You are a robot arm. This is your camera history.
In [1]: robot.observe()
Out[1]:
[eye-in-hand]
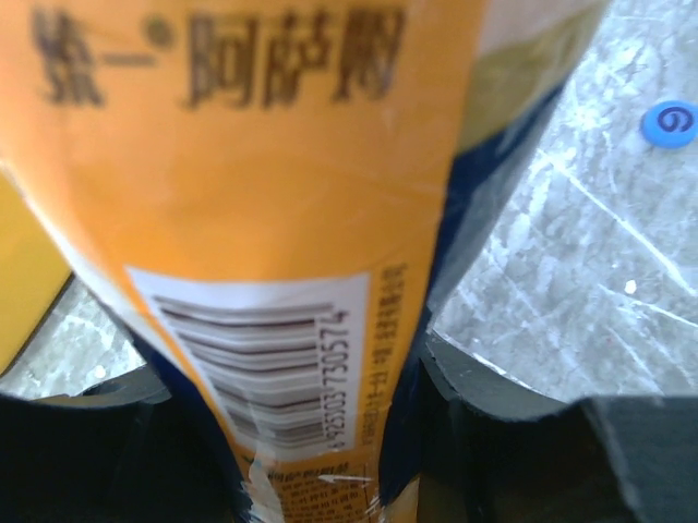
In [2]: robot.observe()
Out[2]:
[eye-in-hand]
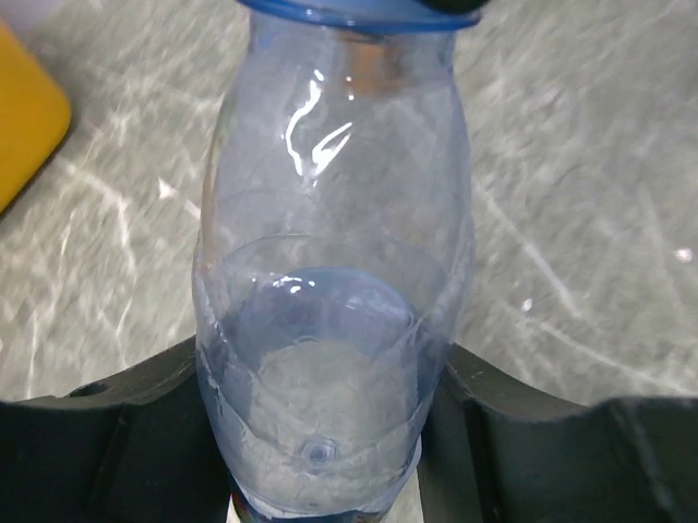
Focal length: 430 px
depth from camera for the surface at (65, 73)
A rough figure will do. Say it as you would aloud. forty-three centimetres
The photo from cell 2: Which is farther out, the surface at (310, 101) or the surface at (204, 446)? the surface at (310, 101)
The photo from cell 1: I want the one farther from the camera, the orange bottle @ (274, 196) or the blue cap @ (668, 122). the blue cap
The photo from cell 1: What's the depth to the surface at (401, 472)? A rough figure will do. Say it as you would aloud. nine centimetres
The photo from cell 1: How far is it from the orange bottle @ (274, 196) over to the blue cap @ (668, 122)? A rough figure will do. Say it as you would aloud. thirty-two centimetres
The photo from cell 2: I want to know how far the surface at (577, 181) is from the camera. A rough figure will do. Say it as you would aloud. thirty centimetres
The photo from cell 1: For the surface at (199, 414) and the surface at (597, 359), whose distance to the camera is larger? the surface at (597, 359)
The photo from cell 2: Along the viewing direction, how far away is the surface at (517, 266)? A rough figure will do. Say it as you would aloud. twenty-nine centimetres
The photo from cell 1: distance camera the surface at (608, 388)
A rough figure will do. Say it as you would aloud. twenty-four centimetres
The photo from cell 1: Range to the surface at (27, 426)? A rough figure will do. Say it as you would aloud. four centimetres
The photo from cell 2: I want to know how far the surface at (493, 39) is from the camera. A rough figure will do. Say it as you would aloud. thirty-six centimetres
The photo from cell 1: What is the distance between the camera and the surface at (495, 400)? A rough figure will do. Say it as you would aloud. seven centimetres
